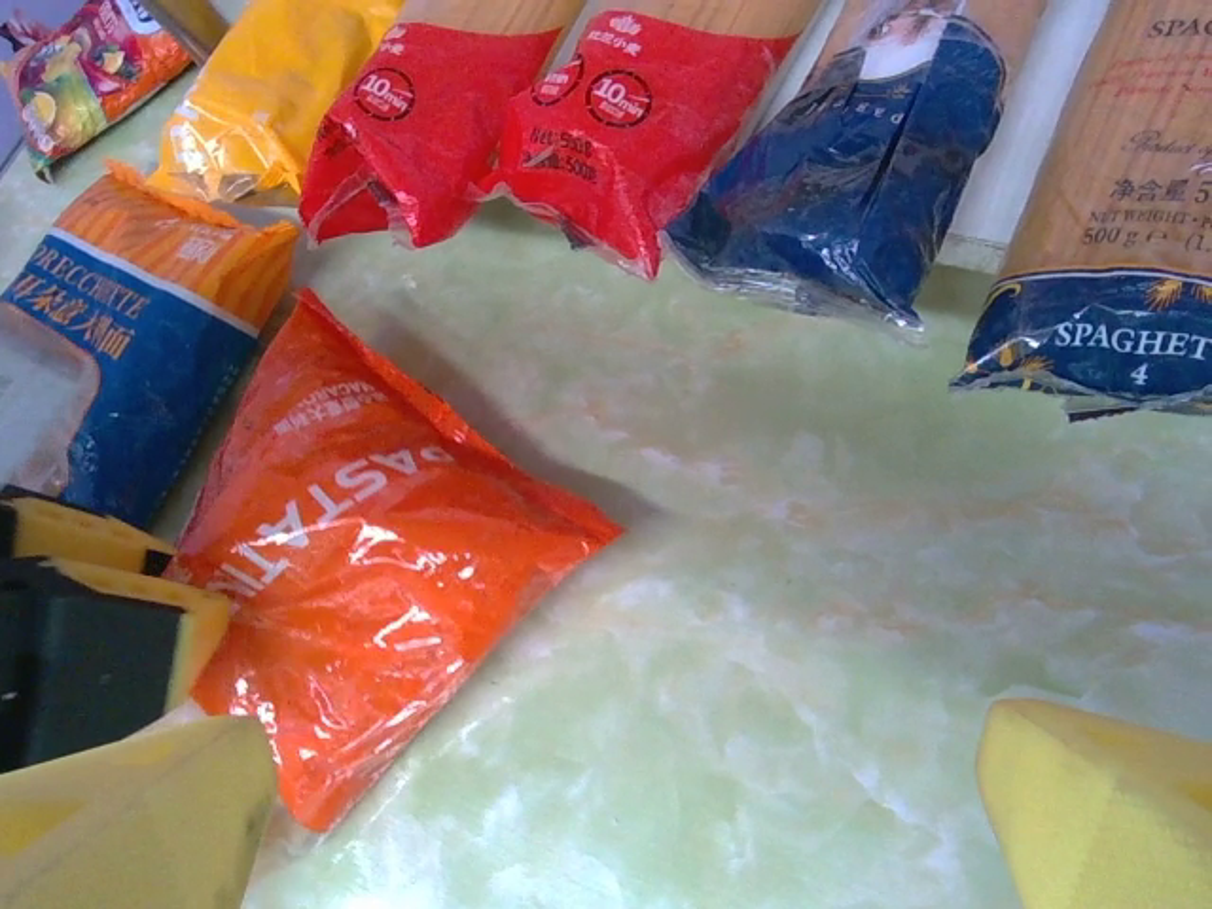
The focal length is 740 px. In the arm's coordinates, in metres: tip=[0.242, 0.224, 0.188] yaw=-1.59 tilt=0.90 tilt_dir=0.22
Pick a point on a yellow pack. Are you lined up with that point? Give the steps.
Yellow pack: pixel (237, 141)
Spot straight below the gripper: (773, 771)
Offset right in the picture ~ -0.170 m
Offset up in the picture ~ 0.227 m
Picture right, in the arm's axes = (cos(yaw), sin(yaw)) = (cos(-1.59), sin(-1.59)) = (-0.019, -1.000)
Picture up, in the arm's axes = (-sin(yaw), cos(yaw)) = (1.000, -0.019)
Move = offset right * picture right + offset up * picture up = -0.170 * (-0.019, -1.000) + 0.227 * (1.000, -0.019) = (0.230, 0.166) m
Target = tip + move = (0.242, 0.224) + (0.230, 0.166) = (0.472, 0.390) m
Distance to move = sqrt(0.230**2 + 0.166**2) = 0.284 m
Lined up (within 0.02 m)? 0.284 >= 0.02, so no
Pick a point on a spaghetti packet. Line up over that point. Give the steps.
Spaghetti packet: pixel (137, 307)
Spot straight below the gripper: (773, 771)
Offset right in the picture ~ -0.268 m
Offset up in the picture ~ 0.205 m
Picture right, in the arm's axes = (cos(yaw), sin(yaw)) = (cos(-1.59), sin(-1.59)) = (-0.019, -1.000)
Picture up, in the arm's axes = (-sin(yaw), cos(yaw)) = (1.000, -0.019)
Move = offset right * picture right + offset up * picture up = -0.268 * (-0.019, -1.000) + 0.205 * (1.000, -0.019) = (0.210, 0.264) m
Target = tip + move = (0.242, 0.224) + (0.210, 0.264) = (0.452, 0.488) m
Distance to move = sqrt(0.210**2 + 0.264**2) = 0.337 m
Lined up before moving (within 0.02 m)? 0.337 >= 0.02, so no
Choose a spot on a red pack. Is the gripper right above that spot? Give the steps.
Red pack: pixel (612, 142)
Spot straight below the gripper: (773, 771)
Offset right in the picture ~ -0.019 m
Offset up in the picture ~ 0.179 m
Picture right, in the arm's axes = (cos(yaw), sin(yaw)) = (cos(-1.59), sin(-1.59)) = (-0.019, -1.000)
Picture up, in the arm's axes = (-sin(yaw), cos(yaw)) = (1.000, -0.019)
Move = offset right * picture right + offset up * picture up = -0.019 * (-0.019, -1.000) + 0.179 * (1.000, -0.019) = (0.179, 0.016) m
Target = tip + move = (0.242, 0.224) + (0.179, 0.016) = (0.421, 0.240) m
Distance to move = sqrt(0.179**2 + 0.016**2) = 0.180 m
Lined up (within 0.02 m)? 0.180 >= 0.02, so no
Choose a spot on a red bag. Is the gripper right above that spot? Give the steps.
Red bag: pixel (372, 538)
Spot straight below the gripper: (773, 771)
Offset right in the picture ~ -0.116 m
Offset up in the picture ~ 0.073 m
Picture right, in the arm's axes = (cos(yaw), sin(yaw)) = (cos(-1.59), sin(-1.59)) = (-0.019, -1.000)
Picture up, in the arm's axes = (-sin(yaw), cos(yaw)) = (1.000, -0.019)
Move = offset right * picture right + offset up * picture up = -0.116 * (-0.019, -1.000) + 0.073 * (1.000, -0.019) = (0.075, 0.115) m
Target = tip + move = (0.242, 0.224) + (0.075, 0.115) = (0.317, 0.339) m
Distance to move = sqrt(0.075**2 + 0.115**2) = 0.137 m
Lined up (within 0.02 m)? 0.137 >= 0.02, so no
